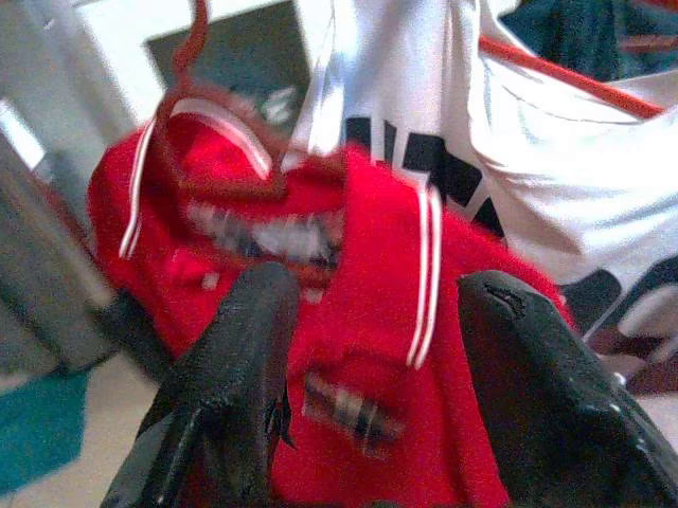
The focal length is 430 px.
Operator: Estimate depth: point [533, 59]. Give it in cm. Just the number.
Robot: 28.2
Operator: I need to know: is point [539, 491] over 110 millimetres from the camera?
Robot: no
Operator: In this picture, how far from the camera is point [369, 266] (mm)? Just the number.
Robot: 219
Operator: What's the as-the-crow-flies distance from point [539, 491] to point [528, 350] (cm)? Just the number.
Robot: 2.2
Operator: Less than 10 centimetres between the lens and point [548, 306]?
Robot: yes
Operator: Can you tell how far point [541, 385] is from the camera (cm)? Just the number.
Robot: 6.5
